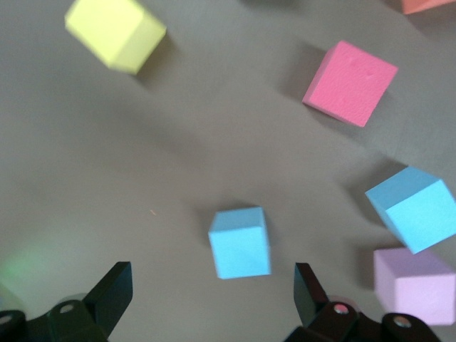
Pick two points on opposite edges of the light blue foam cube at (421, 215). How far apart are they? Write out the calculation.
Actual size ≈ 8.3 cm
Endpoints: (396, 173), (437, 242)
Size in pixels = √((437 - 396)² + (242 - 173)²) = 80 px
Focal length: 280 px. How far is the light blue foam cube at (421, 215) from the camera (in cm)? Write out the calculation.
Depth = focal length · actual size / size in pixels = 280 · 8.3 / 80 = 29.1 cm
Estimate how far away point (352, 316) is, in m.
0.10
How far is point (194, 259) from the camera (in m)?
0.39
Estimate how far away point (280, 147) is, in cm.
33.7
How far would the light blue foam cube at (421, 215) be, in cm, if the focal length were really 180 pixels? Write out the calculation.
Depth = focal length · actual size / size in pixels = 180 · 8.3 / 80 = 18.7 cm
